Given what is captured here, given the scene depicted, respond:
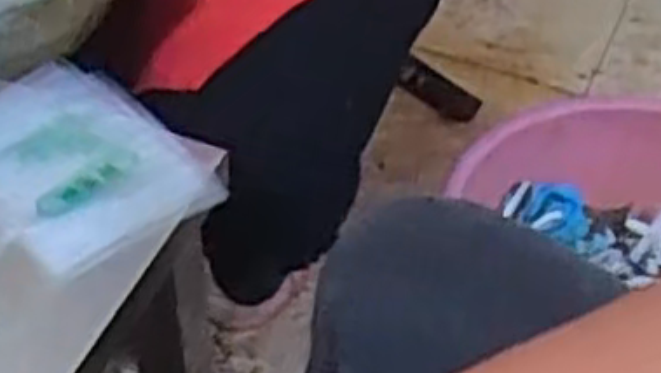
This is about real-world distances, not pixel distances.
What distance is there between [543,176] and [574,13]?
403 millimetres

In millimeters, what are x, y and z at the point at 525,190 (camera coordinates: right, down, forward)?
(197, 4, 1186)

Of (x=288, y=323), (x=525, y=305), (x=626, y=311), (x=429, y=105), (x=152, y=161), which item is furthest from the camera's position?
(x=429, y=105)

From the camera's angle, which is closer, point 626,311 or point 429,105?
point 626,311

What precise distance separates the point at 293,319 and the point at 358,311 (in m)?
0.572

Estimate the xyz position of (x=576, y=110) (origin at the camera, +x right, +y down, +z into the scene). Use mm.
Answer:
(243, -76, 1159)

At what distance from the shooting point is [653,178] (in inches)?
46.70

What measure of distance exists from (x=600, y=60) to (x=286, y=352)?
0.607 meters

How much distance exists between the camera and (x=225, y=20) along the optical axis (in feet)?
2.922

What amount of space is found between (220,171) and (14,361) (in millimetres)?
157

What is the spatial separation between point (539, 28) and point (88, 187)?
93.8 cm

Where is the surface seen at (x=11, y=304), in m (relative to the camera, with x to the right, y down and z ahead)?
(-0.161, 0.060, 0.567)

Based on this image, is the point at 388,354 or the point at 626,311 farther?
the point at 388,354

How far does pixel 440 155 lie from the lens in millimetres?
1319

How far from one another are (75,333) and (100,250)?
0.158 feet

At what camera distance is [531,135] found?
1160 millimetres

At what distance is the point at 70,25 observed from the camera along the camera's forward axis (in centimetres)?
85.8

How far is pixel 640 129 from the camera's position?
116.4 centimetres

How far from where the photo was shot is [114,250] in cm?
59.6

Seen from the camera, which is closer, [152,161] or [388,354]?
[388,354]

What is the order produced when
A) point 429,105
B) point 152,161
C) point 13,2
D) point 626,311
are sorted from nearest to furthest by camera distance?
point 626,311 → point 152,161 → point 13,2 → point 429,105

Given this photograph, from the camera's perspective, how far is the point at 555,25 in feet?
4.851

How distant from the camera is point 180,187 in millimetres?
618
